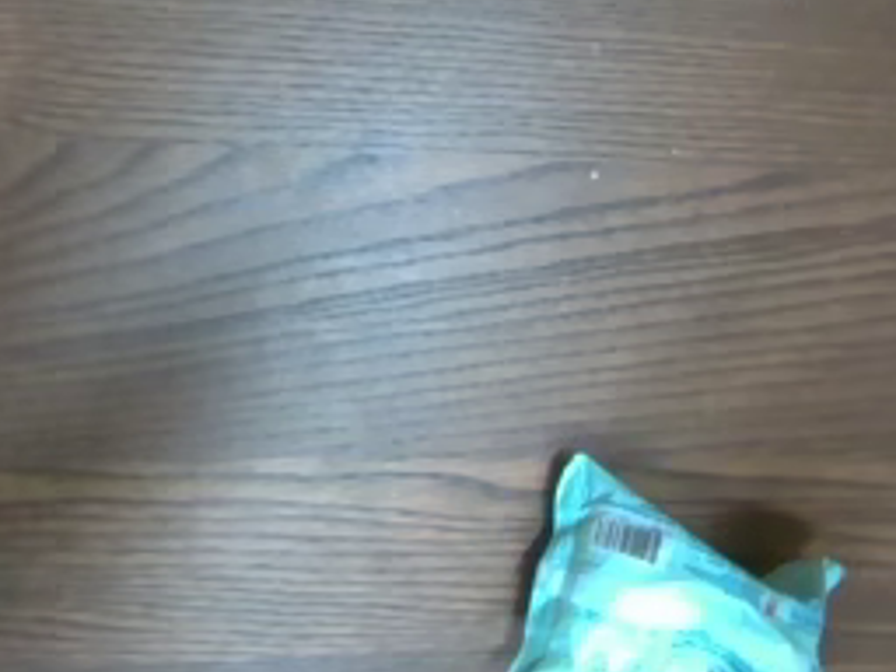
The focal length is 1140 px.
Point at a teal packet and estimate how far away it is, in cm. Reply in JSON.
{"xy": [652, 621], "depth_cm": 42.4}
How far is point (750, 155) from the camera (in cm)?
48.9
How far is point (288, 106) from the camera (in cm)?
45.0
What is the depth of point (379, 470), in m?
0.443
